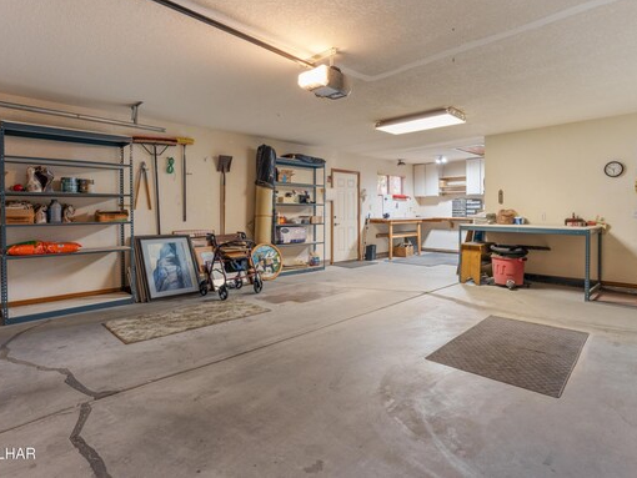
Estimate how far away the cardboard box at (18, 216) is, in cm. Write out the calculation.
Endpoints: (5, 215), (35, 215)
Physical size ~ 33.6 cm
Size in pixels = 35 - 5 = 30 px
Focal length ~ 360 px
Depth = focal length * physical size / size in pixels = 360 * 33.6 / 30 = 403.2 cm
